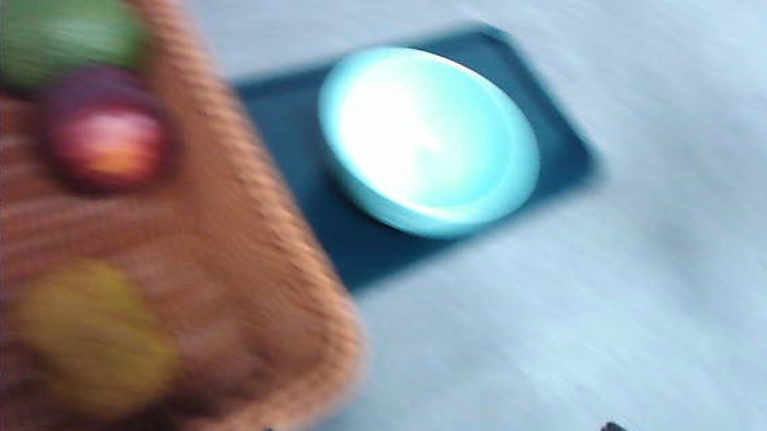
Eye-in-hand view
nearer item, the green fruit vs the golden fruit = golden fruit
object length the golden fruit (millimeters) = 69
